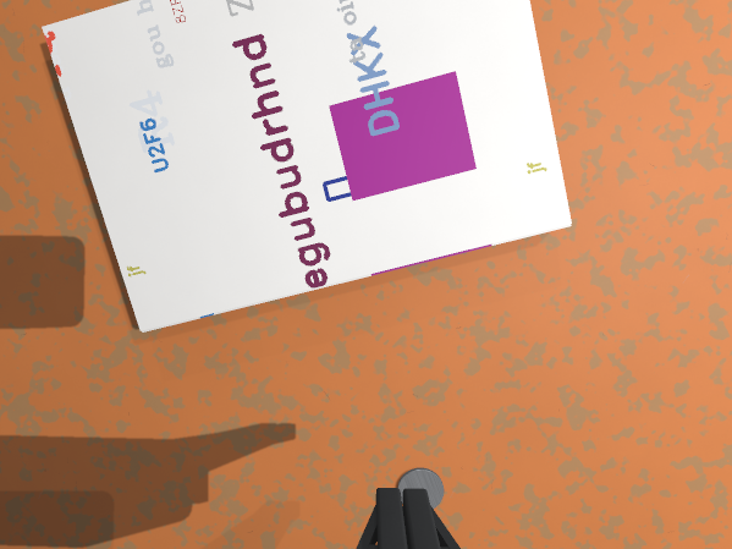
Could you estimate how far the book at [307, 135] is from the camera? 0.165 metres.
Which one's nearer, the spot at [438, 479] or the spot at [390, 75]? The spot at [390, 75].
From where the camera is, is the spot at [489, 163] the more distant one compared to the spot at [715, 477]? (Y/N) N.
